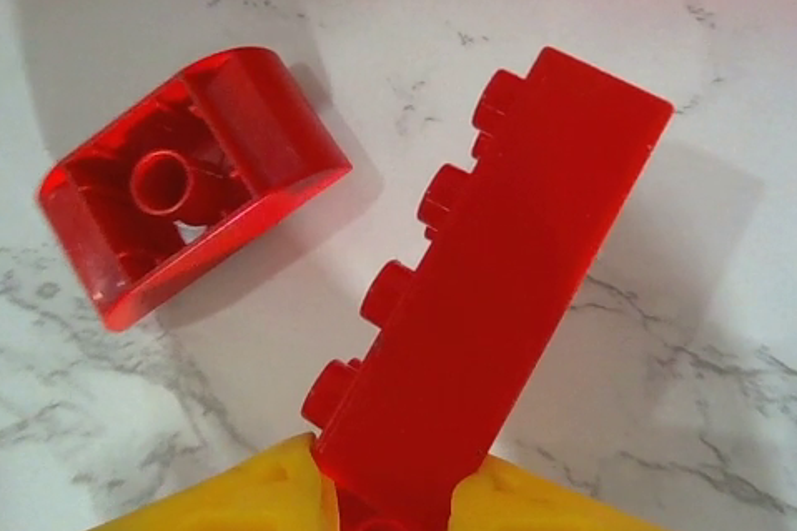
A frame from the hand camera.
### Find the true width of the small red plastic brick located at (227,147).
3cm

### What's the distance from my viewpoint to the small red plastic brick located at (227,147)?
12cm

